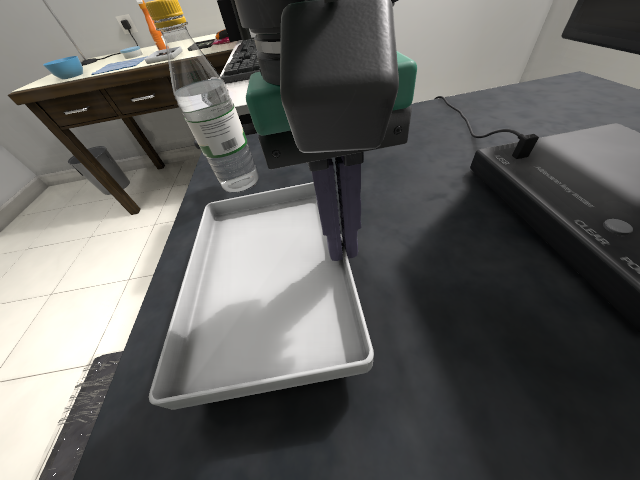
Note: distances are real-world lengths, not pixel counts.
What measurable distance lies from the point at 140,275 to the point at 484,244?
4.836ft

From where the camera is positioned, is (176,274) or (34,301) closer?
(176,274)

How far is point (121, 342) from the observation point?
1005 millimetres

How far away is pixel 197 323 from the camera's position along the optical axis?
21.2 centimetres

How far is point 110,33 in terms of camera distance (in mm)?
1426

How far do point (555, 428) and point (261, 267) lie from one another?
24.8 cm

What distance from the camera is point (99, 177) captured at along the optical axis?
138.3 centimetres

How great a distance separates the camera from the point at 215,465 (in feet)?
0.551

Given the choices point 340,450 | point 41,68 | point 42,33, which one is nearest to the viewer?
point 340,450

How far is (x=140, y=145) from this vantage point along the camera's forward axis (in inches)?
74.92

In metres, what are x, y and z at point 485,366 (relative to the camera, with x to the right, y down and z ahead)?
(0.127, 0.097, 0.186)

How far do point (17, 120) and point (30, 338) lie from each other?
1.610 m

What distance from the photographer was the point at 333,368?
0.505 feet

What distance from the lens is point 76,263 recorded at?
1.358 meters

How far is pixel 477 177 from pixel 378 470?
34.2 centimetres

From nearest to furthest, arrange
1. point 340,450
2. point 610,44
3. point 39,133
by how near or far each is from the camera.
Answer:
point 340,450
point 610,44
point 39,133

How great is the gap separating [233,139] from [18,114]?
8.040 ft

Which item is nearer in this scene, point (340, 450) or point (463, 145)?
point (340, 450)

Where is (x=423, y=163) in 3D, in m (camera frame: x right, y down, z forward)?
(0.157, -0.116, 0.370)

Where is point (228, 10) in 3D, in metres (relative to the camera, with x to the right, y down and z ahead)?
(-0.361, -0.906, 0.960)

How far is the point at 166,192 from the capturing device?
5.667ft

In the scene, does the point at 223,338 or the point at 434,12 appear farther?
the point at 434,12

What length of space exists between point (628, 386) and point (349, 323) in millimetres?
194
